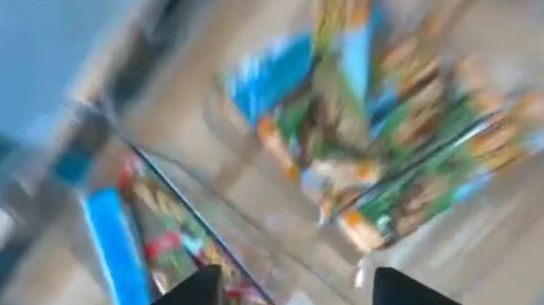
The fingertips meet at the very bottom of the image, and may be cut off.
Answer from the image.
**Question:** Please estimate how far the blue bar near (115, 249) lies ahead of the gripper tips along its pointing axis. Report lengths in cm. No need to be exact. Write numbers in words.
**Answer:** Twenty centimetres.

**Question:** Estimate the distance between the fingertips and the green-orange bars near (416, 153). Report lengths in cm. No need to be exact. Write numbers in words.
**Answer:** Nineteen centimetres.

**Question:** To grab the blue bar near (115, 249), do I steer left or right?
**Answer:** Left.

